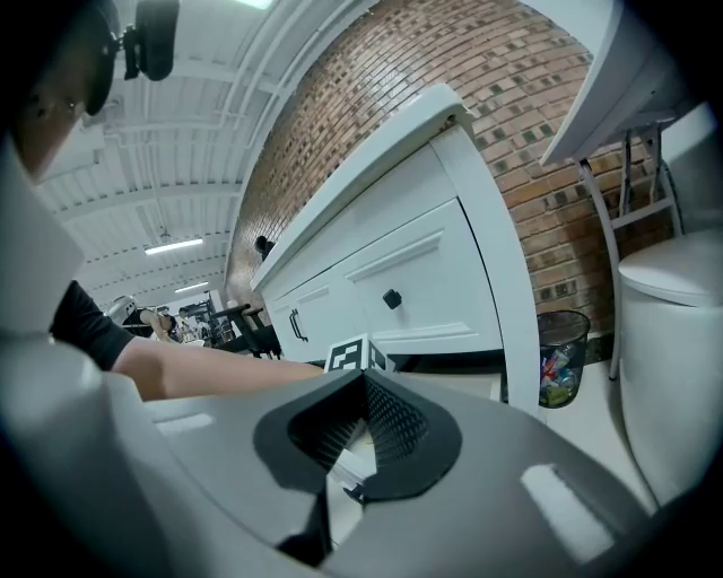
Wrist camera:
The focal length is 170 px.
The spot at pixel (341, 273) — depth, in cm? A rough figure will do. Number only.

37

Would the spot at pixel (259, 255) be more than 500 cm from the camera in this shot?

no

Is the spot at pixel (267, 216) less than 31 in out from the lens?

no

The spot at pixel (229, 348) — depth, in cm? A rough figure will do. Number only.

86

